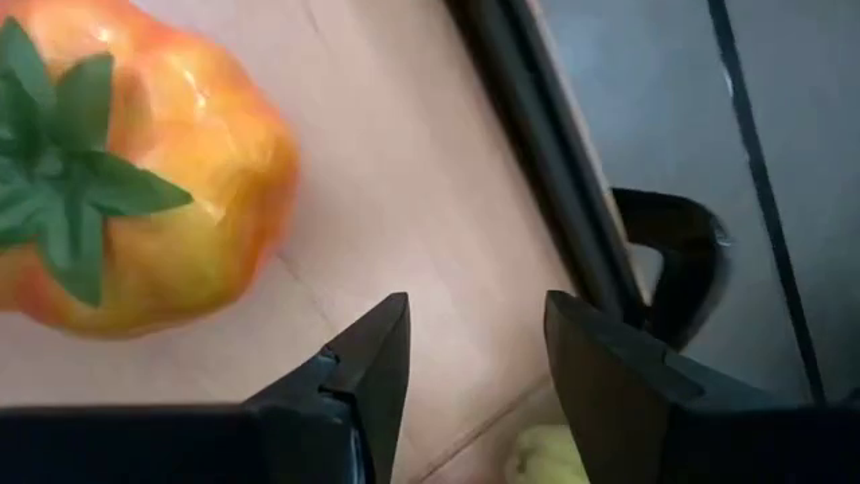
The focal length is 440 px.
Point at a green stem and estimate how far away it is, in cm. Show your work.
Pixel: (128, 175)
Opposite edges: (96, 55), (96, 305)
Apparent span = 305 - 55 = 250 px
True span ≈ 4.7 cm
Distance from the camera = focal length × true span / apparent span = 440 × 4.7 / 250 = 8.3 cm
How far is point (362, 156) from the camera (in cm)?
15.9
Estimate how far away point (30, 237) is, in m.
0.079
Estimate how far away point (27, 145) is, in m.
0.077
